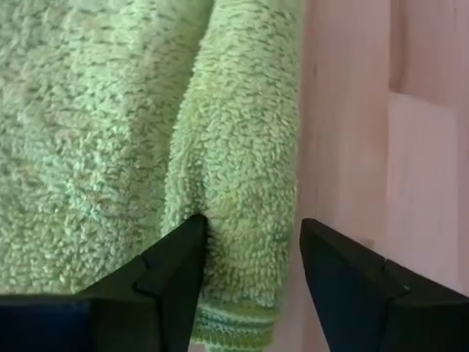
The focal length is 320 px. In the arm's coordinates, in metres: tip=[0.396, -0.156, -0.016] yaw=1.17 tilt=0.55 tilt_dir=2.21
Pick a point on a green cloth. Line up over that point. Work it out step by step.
Green cloth: pixel (106, 113)
Where the gripper would land: (258, 234)
Error right in the image ≈ -0.051 m
Error up in the image ≈ 0.039 m
Image right, in the arm's axes = (cos(yaw), sin(yaw)) = (cos(1.17), sin(1.17)) = (0.390, 0.921)
Image up, in the arm's axes = (-sin(yaw), cos(yaw)) = (-0.921, 0.390)
Move = error right · image right + error up · image up = -0.051 · (0.390, 0.921) + 0.039 · (-0.921, 0.390) = (-0.056, -0.032) m
Target = tip + move = (0.396, -0.156) + (-0.056, -0.032) = (0.340, -0.188) m
Distance to move = √((-0.056)² + (-0.032)²) = 0.064 m
Lined up before moving (within 0.02 m)? 0.064 ≥ 0.02, so no
